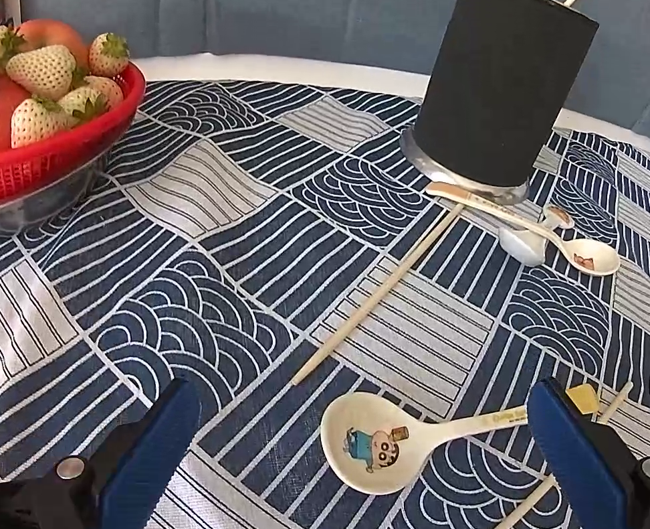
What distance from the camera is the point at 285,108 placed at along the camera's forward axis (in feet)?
1.125

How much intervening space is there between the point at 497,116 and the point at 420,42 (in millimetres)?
235

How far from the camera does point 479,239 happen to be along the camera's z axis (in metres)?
0.258

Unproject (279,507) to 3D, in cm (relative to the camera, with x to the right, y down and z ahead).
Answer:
(-1.8, 8.8, 13.1)

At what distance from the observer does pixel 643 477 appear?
55 millimetres

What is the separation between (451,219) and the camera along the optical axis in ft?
0.868

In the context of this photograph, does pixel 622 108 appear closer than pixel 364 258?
No

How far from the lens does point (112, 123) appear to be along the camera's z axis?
0.180 metres

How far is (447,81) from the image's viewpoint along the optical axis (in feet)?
0.867

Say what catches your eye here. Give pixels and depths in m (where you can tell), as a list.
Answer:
- yellow handle (584, 400)
- black utensil cup (504, 79): 0.233 m
- long chopstick (377, 296): 0.205 m
- apple (5, 110)

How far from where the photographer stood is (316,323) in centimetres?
19.2

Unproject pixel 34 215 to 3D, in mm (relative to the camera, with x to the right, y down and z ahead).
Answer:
(-163, -27, 187)

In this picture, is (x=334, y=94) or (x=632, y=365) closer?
(x=632, y=365)

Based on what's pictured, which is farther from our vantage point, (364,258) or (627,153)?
(627,153)

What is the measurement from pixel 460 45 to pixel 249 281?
0.681ft

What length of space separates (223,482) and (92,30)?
0.455 meters

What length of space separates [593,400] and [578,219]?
0.188 m

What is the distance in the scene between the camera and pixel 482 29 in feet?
0.734
